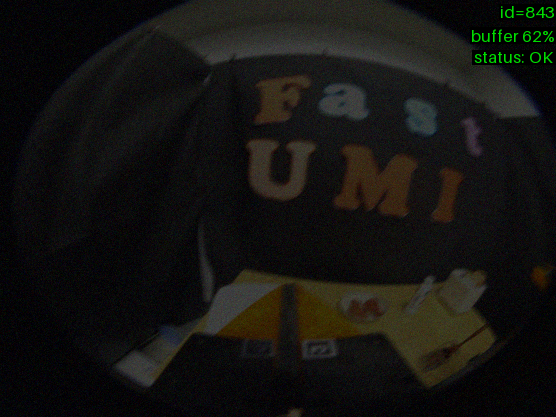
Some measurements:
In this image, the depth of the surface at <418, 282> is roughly 708 mm.
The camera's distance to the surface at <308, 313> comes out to 97 mm.
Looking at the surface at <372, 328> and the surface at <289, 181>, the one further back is the surface at <289, 181>.
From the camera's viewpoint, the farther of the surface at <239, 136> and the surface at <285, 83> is the surface at <239, 136>.
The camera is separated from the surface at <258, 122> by 767 mm.
